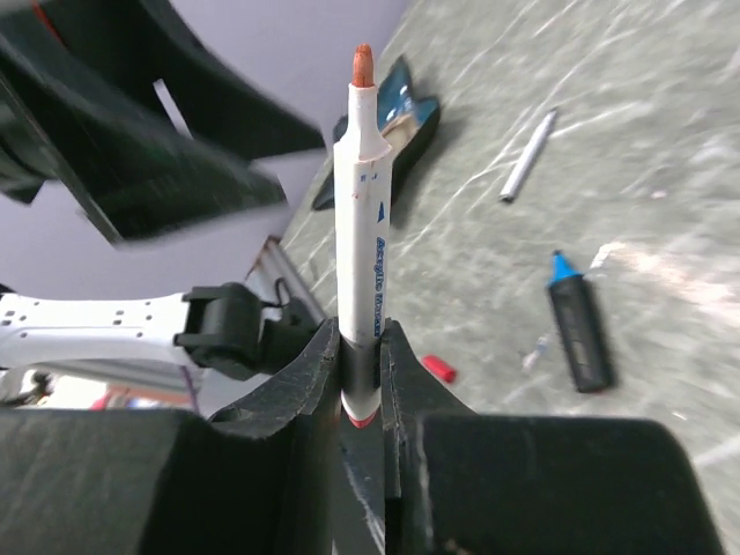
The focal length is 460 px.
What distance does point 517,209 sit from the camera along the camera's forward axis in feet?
1.231

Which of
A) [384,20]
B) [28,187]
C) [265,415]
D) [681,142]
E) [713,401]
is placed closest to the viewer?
[265,415]

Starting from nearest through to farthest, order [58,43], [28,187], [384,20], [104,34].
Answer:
[58,43]
[104,34]
[28,187]
[384,20]

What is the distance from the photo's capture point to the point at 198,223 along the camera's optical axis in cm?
20.9

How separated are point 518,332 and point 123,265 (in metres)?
0.613

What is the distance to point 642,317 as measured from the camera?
0.271 m

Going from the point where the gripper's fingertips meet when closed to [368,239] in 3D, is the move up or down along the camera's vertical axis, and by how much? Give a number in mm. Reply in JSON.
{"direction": "up", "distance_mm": 27}

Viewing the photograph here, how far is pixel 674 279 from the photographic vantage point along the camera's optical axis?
264mm

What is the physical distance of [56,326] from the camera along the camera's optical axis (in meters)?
0.430

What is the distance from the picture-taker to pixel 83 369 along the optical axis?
0.696 meters

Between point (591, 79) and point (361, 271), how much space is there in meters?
0.343

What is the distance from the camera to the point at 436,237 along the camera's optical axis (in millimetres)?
443

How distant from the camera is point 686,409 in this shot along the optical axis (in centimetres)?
23.8

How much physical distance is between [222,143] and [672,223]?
0.890 ft

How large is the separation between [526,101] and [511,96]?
0.023 m

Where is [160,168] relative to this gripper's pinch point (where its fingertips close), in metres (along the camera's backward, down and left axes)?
(-0.045, -0.064, 0.089)

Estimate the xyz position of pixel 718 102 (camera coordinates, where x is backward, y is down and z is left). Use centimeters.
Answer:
(-27.8, -10.7, -21.1)

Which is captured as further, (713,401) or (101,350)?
(101,350)

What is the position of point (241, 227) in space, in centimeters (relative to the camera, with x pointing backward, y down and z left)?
(-74.8, -7.9, 22.7)

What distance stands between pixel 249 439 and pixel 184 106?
246 mm

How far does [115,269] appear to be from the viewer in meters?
0.690

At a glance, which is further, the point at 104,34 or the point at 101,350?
the point at 101,350

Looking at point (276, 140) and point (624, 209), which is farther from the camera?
point (624, 209)

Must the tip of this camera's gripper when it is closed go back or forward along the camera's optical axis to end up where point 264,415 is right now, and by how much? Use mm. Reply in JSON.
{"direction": "back", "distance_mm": 74}

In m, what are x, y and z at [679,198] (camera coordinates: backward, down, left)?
(-0.277, -0.047, -0.185)

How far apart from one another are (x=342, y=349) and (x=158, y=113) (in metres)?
0.183

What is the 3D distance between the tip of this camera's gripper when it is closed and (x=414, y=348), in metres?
0.274
